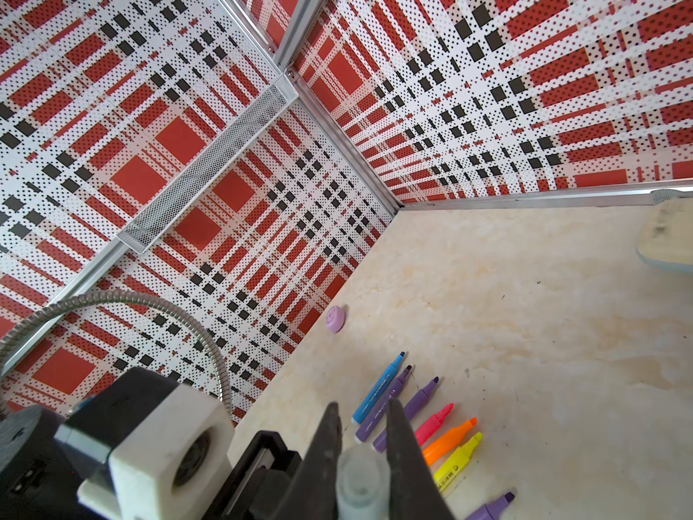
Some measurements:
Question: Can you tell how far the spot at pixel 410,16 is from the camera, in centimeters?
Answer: Close to 42 centimeters.

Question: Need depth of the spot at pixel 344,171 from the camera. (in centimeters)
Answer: Its depth is about 82 centimeters.

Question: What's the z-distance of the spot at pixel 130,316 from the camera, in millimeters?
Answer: Depth: 647 millimeters.

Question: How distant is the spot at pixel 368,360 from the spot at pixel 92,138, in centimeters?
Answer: ~66 centimeters

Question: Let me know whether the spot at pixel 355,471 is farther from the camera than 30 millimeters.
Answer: Yes

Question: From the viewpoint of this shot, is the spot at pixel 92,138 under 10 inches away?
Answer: No

